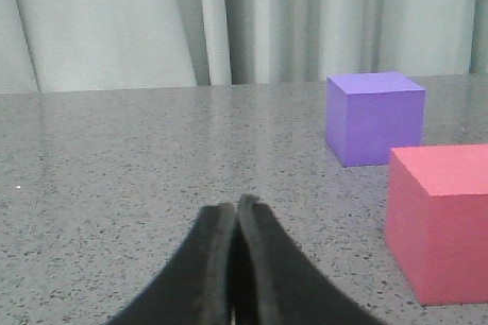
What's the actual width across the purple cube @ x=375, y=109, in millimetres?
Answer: 79 millimetres
